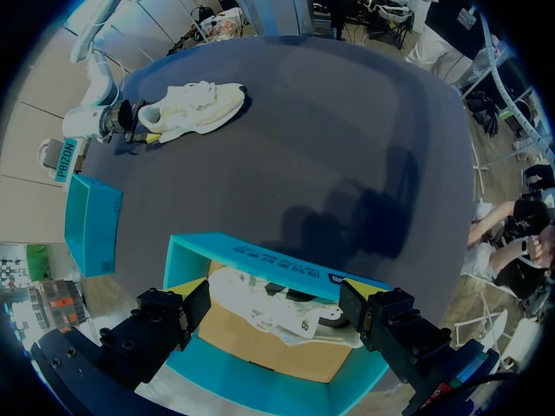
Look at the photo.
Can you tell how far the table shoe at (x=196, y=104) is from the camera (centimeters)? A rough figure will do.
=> ~33cm.
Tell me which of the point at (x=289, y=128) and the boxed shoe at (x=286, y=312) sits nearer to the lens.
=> The boxed shoe at (x=286, y=312).
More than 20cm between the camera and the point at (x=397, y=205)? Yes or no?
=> Yes.
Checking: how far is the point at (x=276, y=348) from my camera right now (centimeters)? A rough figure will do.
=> ~32cm.
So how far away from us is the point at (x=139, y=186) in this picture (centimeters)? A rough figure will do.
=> ~44cm.
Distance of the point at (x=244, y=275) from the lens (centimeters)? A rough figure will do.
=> ~28cm.
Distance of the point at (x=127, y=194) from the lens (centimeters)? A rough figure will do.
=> ~45cm.
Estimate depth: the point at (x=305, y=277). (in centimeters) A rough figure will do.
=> ~23cm.
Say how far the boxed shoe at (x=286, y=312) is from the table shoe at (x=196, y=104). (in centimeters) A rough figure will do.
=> ~44cm.
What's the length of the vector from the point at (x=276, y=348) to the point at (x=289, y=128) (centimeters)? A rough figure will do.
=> ~48cm.
